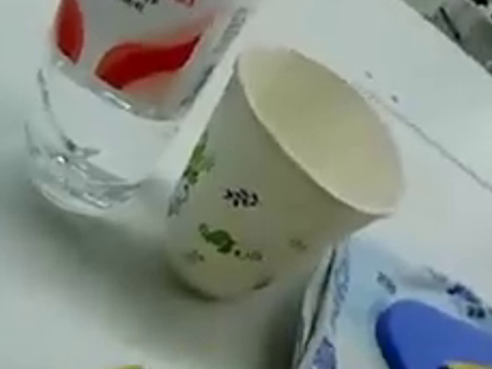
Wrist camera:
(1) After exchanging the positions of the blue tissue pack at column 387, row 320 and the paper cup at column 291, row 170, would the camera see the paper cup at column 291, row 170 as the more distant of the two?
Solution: Yes
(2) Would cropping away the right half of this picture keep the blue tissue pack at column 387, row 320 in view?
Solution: No
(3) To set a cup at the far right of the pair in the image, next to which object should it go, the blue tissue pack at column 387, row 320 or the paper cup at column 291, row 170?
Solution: The blue tissue pack
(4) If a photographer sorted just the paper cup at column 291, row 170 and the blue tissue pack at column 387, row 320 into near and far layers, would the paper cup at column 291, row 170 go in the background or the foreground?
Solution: The foreground
